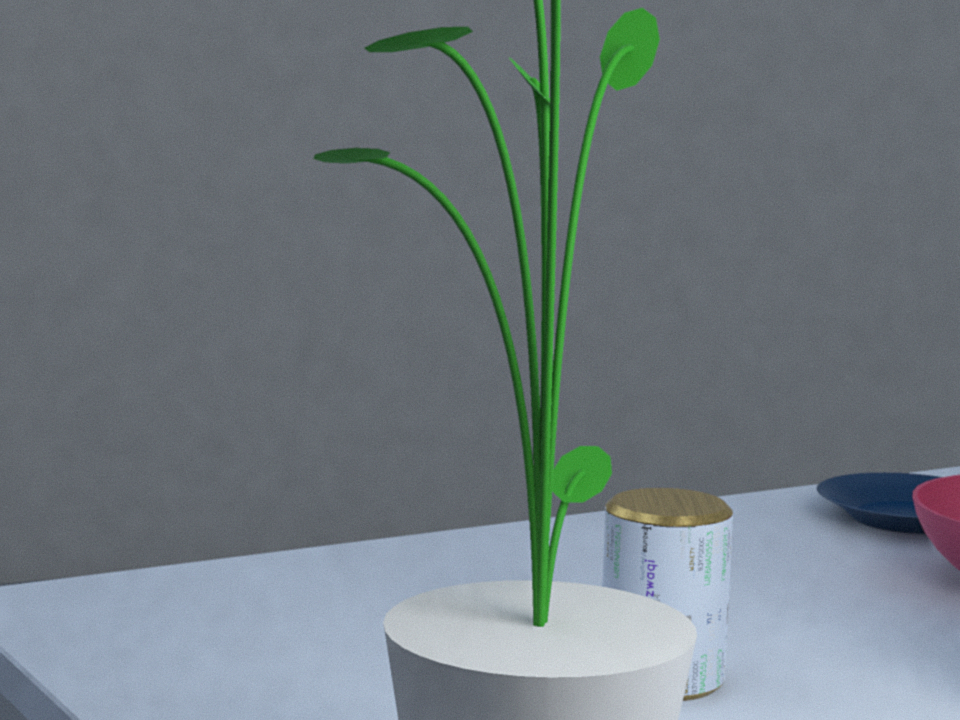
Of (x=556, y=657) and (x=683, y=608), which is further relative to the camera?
(x=683, y=608)

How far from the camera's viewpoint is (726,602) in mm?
1235

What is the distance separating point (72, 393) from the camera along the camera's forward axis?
415.4cm

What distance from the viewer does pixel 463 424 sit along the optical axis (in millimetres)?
4502

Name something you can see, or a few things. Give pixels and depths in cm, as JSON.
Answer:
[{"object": "plate", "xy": [877, 498], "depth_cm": 168.6}]

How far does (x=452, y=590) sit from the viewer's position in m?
0.999

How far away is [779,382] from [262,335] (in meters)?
1.226

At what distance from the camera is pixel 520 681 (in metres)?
0.884

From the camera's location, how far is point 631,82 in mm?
990

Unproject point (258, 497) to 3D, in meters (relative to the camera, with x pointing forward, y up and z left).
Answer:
(4.347, -0.280, 0.452)

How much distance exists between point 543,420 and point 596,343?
12.055 feet

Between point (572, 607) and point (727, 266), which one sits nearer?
point (572, 607)

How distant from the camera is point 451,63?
4.343 meters

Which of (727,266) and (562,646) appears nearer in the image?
(562,646)

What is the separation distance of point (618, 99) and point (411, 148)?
0.478 m

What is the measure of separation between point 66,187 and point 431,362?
2.792ft

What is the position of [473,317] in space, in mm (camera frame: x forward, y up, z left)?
(4466, 89, 14)

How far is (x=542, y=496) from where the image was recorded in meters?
0.934
